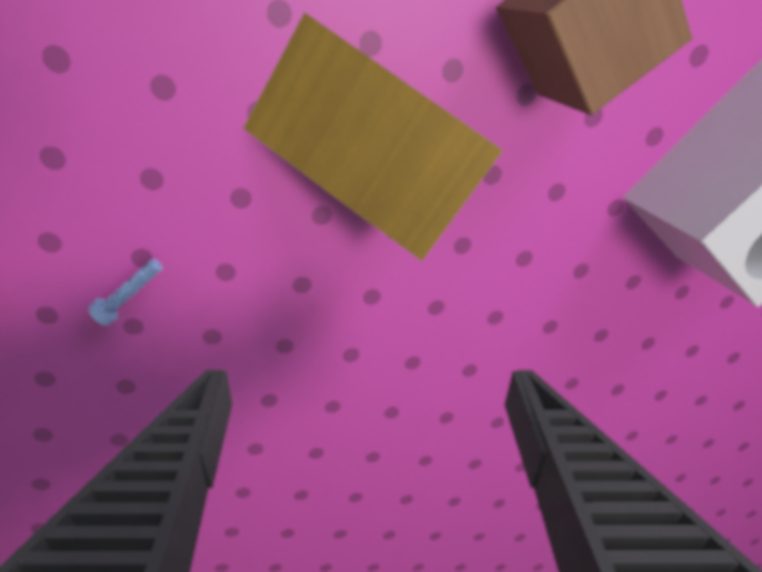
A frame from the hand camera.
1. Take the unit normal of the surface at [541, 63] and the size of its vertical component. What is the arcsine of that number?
0 deg.
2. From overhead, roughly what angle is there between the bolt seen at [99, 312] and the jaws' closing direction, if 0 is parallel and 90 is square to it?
38 deg.
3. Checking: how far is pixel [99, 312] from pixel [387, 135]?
13 cm.
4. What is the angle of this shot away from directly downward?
33 deg.
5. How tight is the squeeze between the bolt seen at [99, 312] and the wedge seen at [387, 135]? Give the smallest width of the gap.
6 cm.
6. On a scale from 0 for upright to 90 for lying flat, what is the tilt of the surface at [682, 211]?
0 deg.
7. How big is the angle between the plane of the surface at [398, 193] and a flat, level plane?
35 deg.
